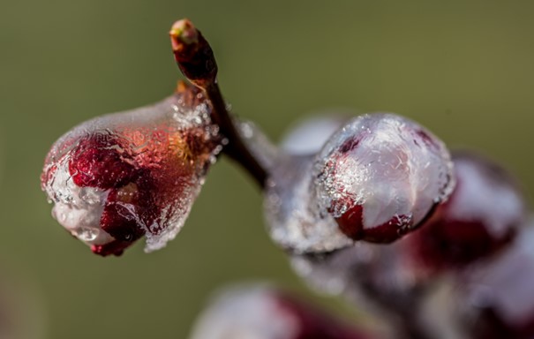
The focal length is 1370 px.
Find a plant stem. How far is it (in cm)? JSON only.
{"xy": [206, 81], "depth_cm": 10.4}
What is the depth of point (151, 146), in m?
0.103
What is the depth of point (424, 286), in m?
0.137
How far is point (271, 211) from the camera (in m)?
0.120
